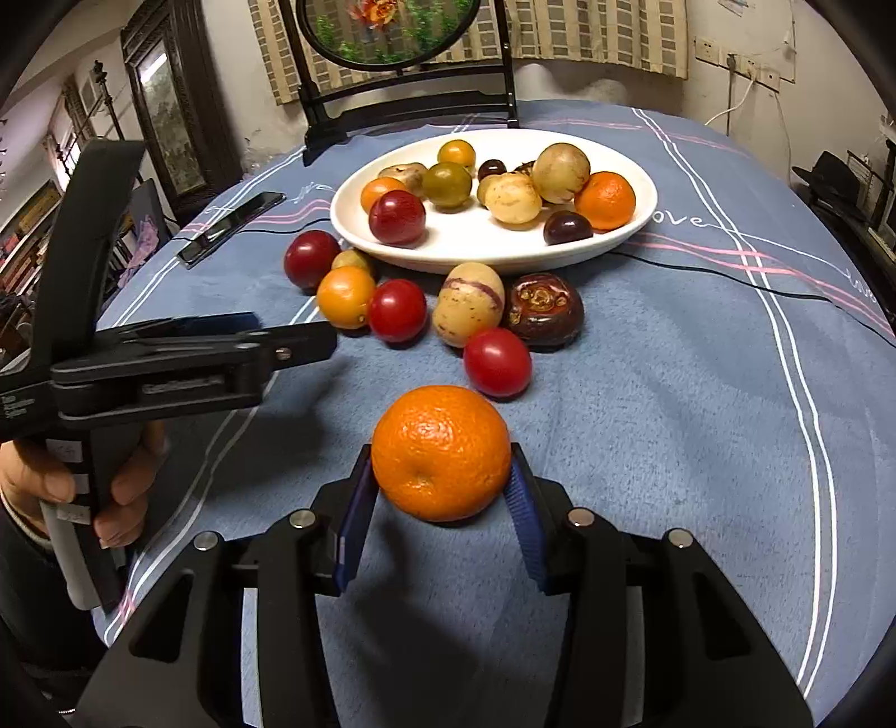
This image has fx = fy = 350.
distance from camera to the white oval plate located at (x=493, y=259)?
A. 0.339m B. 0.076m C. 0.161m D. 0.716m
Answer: C
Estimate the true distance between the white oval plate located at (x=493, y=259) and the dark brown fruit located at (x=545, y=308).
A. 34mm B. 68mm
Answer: A
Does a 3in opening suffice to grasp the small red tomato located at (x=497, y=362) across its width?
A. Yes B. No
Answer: A
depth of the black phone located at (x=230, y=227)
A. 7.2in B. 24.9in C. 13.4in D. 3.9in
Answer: C
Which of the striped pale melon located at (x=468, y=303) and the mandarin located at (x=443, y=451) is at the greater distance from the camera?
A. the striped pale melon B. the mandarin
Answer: A
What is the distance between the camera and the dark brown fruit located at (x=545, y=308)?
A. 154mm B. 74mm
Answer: A
